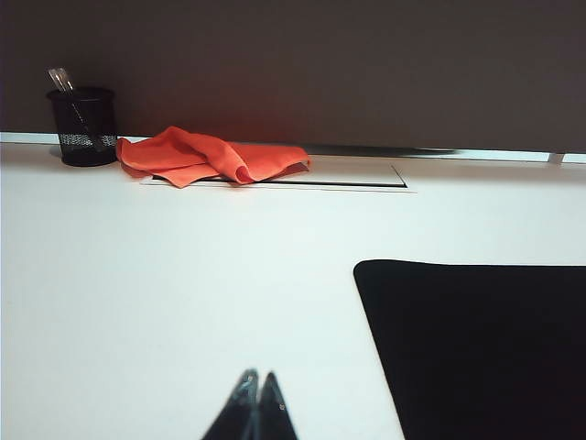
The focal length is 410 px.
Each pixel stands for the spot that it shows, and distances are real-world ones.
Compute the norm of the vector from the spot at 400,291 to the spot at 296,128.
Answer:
388mm
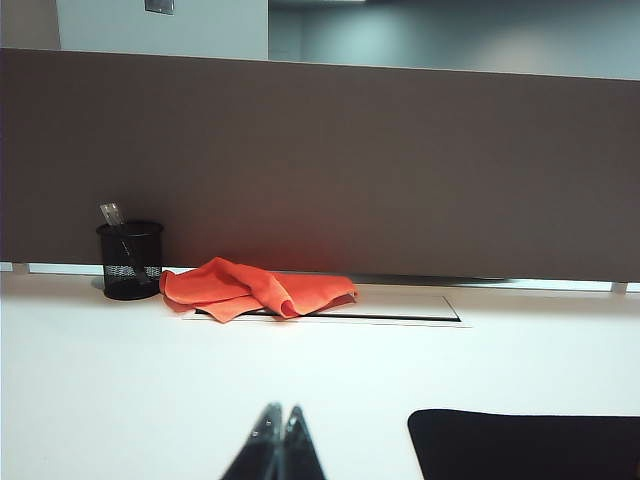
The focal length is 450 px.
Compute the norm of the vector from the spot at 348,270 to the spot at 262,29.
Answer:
1486mm
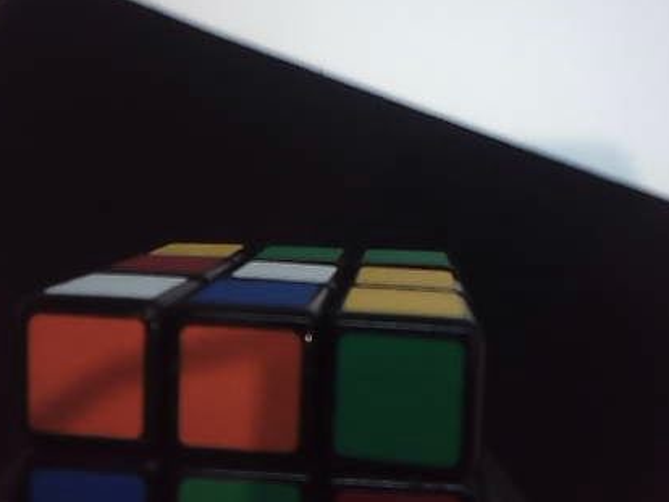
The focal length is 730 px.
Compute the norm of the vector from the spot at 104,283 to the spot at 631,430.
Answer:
205mm
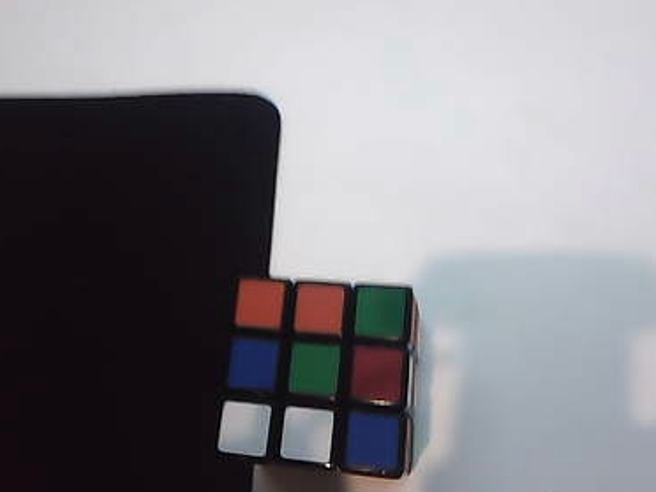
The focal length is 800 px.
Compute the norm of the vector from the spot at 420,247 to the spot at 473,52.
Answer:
87mm
